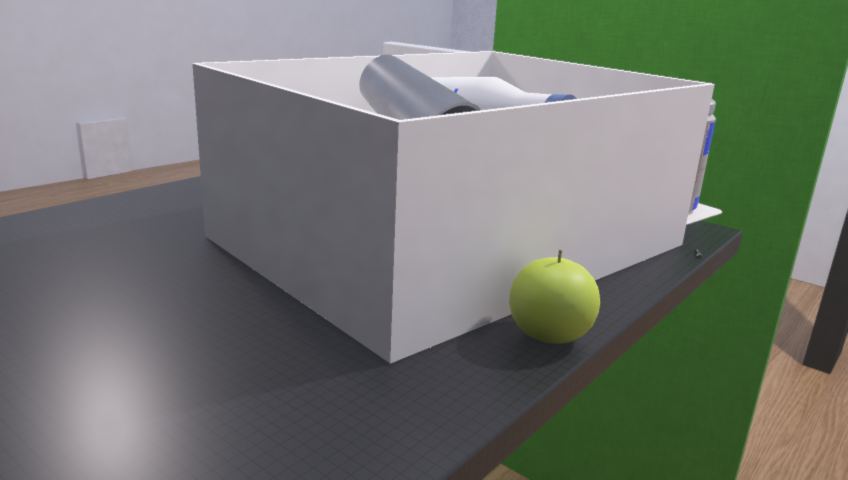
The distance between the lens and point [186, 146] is 13 feet.
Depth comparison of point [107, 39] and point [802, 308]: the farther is point [107, 39].
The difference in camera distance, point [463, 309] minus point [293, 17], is -12 feet.
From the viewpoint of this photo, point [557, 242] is 2 feet away.
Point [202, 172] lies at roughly 2 feet from the camera.
